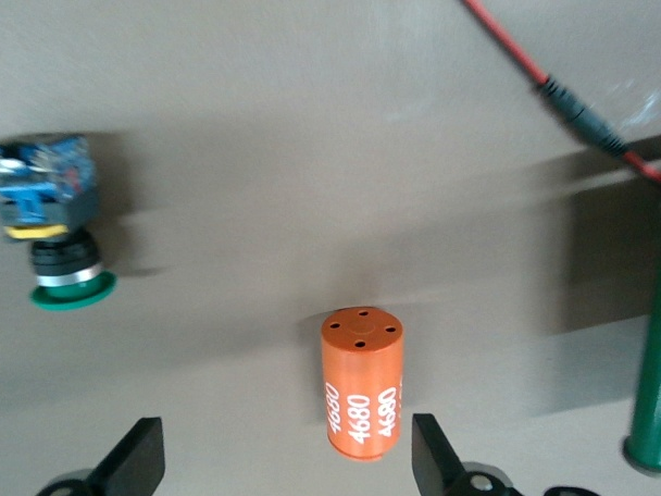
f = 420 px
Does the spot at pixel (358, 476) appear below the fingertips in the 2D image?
yes

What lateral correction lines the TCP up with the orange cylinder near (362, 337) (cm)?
right: 3.5 cm

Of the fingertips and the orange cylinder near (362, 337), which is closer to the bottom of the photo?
the fingertips

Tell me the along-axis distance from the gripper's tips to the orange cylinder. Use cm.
6.5 cm

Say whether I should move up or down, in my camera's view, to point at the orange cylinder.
up

